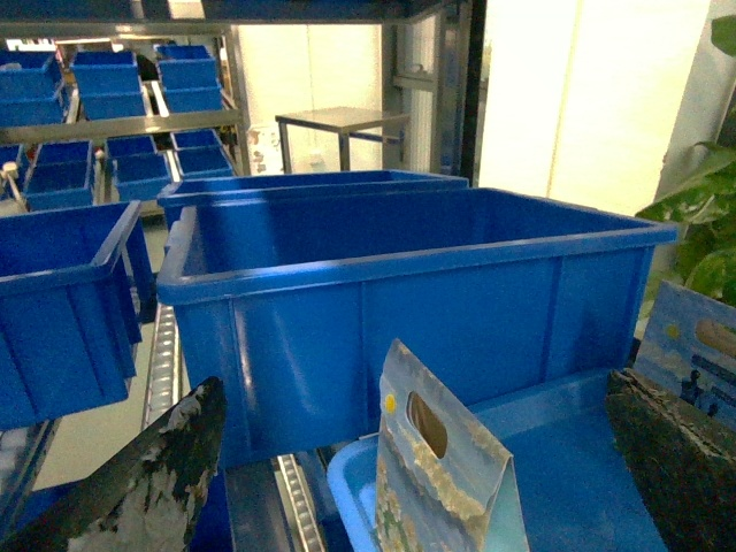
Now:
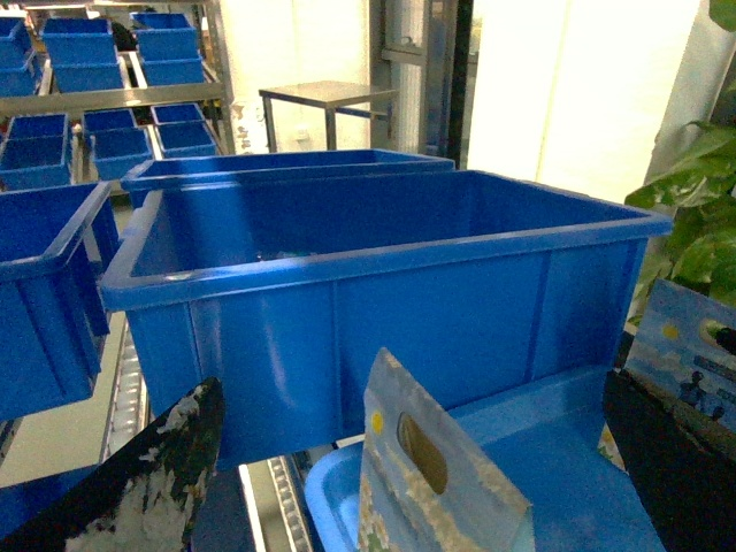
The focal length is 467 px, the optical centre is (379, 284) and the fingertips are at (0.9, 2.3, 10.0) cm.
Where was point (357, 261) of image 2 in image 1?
[382, 264]
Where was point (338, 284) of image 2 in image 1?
[366, 285]
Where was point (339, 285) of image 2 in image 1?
[367, 286]
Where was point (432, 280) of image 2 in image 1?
[451, 282]
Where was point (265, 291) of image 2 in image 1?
[300, 290]
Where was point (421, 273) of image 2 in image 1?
[441, 275]
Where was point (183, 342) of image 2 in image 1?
[227, 336]
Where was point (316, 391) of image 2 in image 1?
[343, 386]
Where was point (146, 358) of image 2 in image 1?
[192, 351]
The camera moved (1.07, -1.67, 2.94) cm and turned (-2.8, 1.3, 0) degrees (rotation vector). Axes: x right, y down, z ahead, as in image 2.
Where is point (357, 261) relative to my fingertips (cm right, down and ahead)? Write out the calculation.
Match in image 1: (382, 264)
Lens distortion: small
With the camera's turn undone = (382, 264) rotated by (2.8, -1.3, 0) degrees = (371, 241)
Shift in y = 241 - 261 = -20 px
Pixels from centre = 241 - 284 = -43 px
Depth = (focal length * move down - pixels from centre * move ahead) / shift = (467 * (-1.67) - (-43) * 2.94) / (-20) = (-779.89 - (-126.42)) / (-20) = -653.47 / (-20) = 32.7 cm
Right of the camera = (x - centre x) * depth / focal length = (357 - 379) * 32.7 / 467 = -1.5 cm
Down from the camera = (y - centre y) * depth / focal length = (261 - 284) * 32.7 / 467 = -1.6 cm
Offset = (right, down, depth) - fingertips = (-1.5, -1.6, 32.7) - (0.9, 2.3, 10.0) = (-2.4, -3.9, 22.7) cm
Between the fingers? no
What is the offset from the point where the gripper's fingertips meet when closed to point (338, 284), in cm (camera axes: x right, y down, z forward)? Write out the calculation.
Match in image 1: (366, 285)
Lens distortion: small
With the camera's turn undone = (366, 285) rotated by (2.8, -1.3, 0) degrees = (355, 262)
Shift in y = 262 - 284 = -22 px
Pixels from centre = 262 - 284 = -22 px
Depth = (focal length * move down - pixels from centre * move ahead) / shift = (467 * (-1.67) - (-22) * 2.94) / (-22) = (-779.89 - (-64.68)) / (-22) = -715.21 / (-22) = 32.5 cm
Right of the camera = (x - centre x) * depth / focal length = (338 - 379) * 32.5 / 467 = -2.9 cm
Down from the camera = (y - centre y) * depth / focal length = (284 - 284) * 32.5 / 467 = 0.0 cm
Offset = (right, down, depth) - fingertips = (-2.9, 0.0, 32.5) - (0.9, 2.3, 10.0) = (-3.8, -2.3, 22.5) cm
Between the fingers? no
